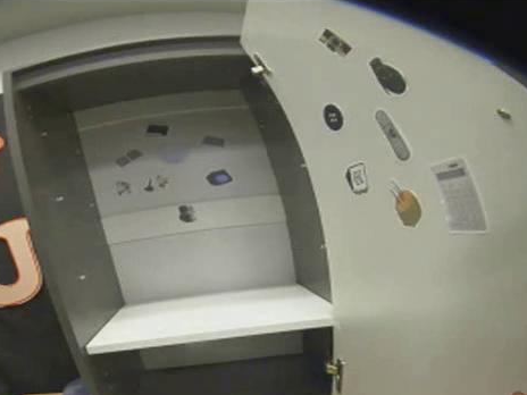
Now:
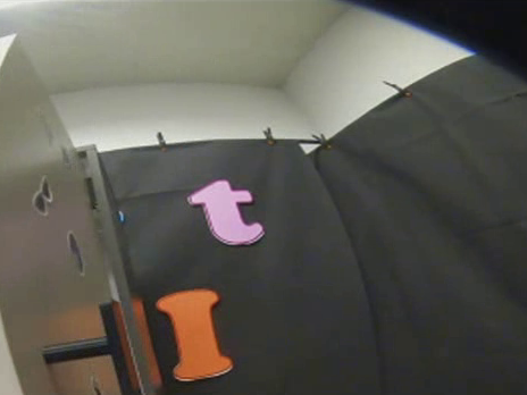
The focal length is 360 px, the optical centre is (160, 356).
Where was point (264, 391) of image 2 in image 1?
hidden
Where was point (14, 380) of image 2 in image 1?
moved
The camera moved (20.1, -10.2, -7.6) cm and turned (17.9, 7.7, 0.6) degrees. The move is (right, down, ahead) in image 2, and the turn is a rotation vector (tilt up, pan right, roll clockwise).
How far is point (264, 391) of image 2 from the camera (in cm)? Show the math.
Same point in image 1: hidden, so can't triangulate
Estimated depth ≈ 113.9 cm
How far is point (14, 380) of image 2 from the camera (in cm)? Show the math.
Same point in image 1: it moved, so can't triangulate
Estimated depth ≈ 12.1 cm
